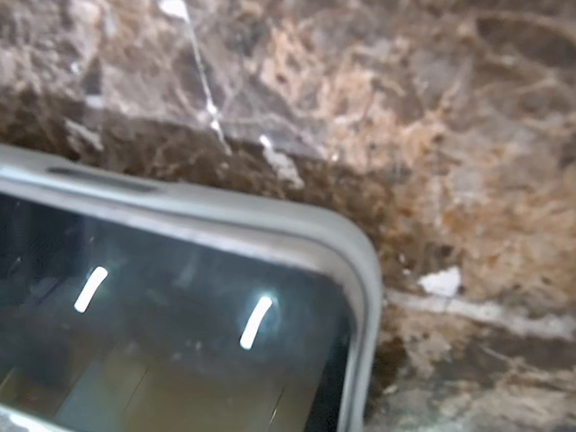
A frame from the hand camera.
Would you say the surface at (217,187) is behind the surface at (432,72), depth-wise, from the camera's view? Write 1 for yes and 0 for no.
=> 1
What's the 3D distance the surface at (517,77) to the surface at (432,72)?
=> 1.2 centimetres
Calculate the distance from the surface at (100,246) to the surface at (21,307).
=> 3.4 centimetres
